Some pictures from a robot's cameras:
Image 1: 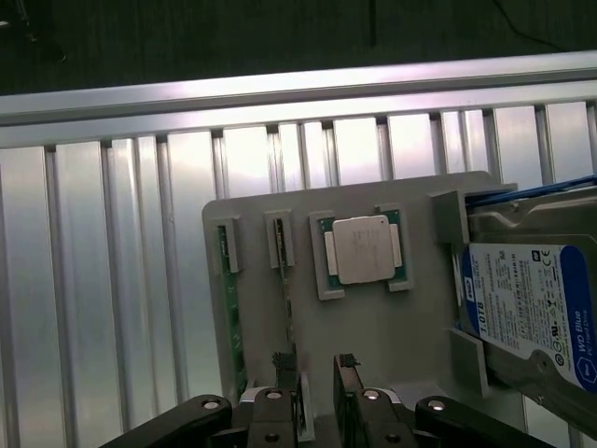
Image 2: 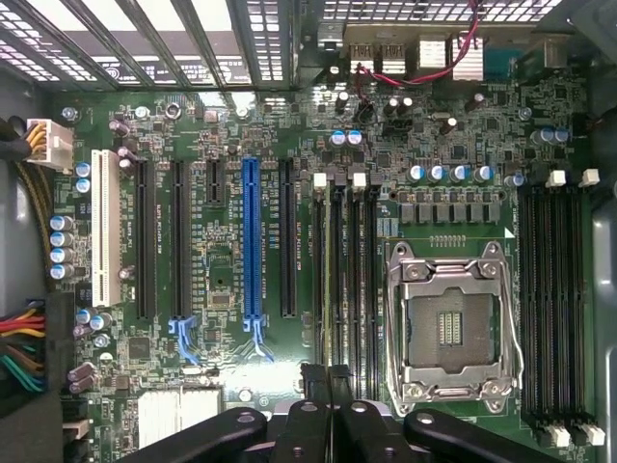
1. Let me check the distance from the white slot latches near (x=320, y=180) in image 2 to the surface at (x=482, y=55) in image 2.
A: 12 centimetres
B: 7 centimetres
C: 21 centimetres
A
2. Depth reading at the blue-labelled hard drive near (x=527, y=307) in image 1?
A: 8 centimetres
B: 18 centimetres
B
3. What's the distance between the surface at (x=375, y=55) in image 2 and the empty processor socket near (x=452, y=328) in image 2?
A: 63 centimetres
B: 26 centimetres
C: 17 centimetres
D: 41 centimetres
C
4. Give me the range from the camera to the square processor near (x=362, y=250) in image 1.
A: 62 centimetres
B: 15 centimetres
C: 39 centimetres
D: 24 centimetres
D
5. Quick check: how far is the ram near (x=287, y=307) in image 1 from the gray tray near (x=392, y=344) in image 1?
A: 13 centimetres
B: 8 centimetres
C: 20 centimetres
B
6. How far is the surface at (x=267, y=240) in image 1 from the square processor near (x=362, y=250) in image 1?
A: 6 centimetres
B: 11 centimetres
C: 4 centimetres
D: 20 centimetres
A
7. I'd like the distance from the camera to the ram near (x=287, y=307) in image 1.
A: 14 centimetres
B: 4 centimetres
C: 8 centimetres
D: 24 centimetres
D
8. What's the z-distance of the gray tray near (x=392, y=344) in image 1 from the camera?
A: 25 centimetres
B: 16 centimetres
A
